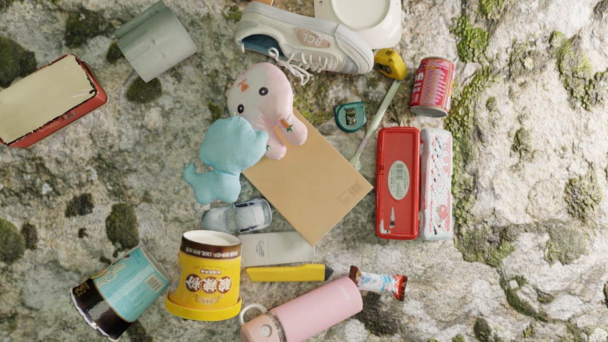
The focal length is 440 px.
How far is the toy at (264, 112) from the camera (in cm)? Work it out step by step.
Edges: (246, 69), (302, 144)
Actual span ≈ 15.8 cm
Apparent span = √((302 - 246)² + (144 - 69)²) = 94 px
Depth = focal length · actual span / apparent span = 440 · 15.8 / 94 = 74.0 cm
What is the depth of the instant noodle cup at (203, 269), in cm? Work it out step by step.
Edges: (203, 229), (203, 321)
Actual span ≈ 14.4 cm
Apparent span = 321 - 229 = 92 px
Depth = focal length · actual span / apparent span = 440 · 14.4 / 92 = 68.9 cm
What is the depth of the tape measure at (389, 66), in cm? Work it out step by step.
Edges: (377, 52), (406, 75)
Actual span ≈ 6.6 cm
Apparent span = √((406 - 377)² + (75 - 52)²) = 37 px
Depth = focal length · actual span / apparent span = 440 · 6.6 / 37 = 78.5 cm
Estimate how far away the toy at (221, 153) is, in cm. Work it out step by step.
Edges: (247, 121), (199, 203)
Actual span ≈ 16.0 cm
Apparent span = √((247 - 199)² + (203 - 121)²) = 95 px
Depth = focal length · actual span / apparent span = 440 · 16.0 / 95 = 74.1 cm
